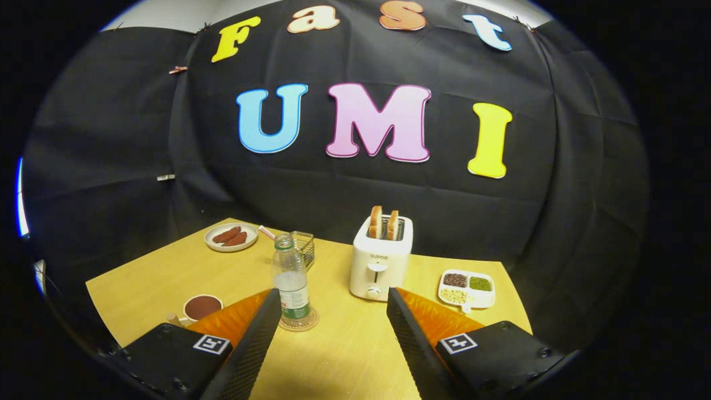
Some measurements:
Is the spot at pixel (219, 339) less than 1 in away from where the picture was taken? no
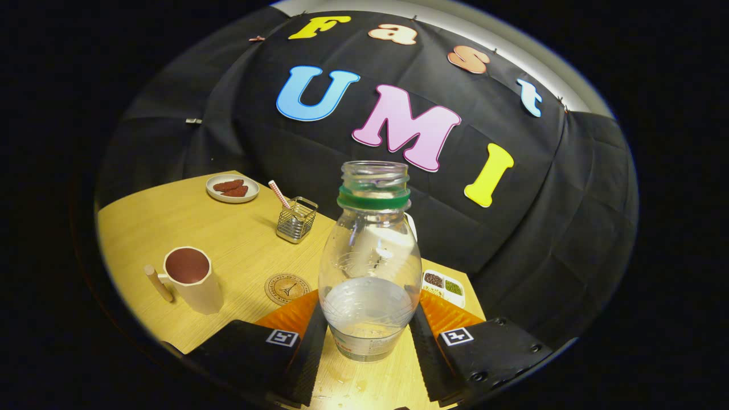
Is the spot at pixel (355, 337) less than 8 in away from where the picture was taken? yes
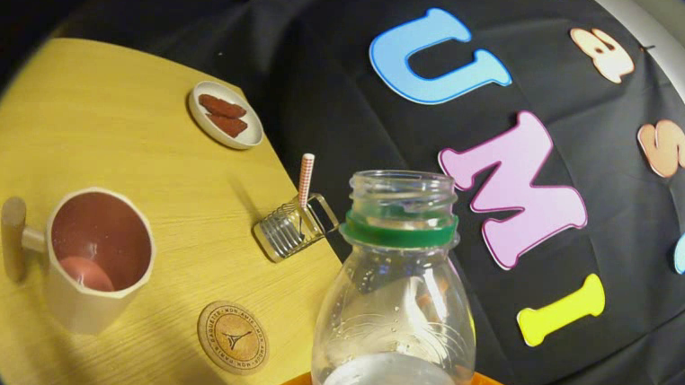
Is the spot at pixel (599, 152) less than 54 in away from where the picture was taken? yes
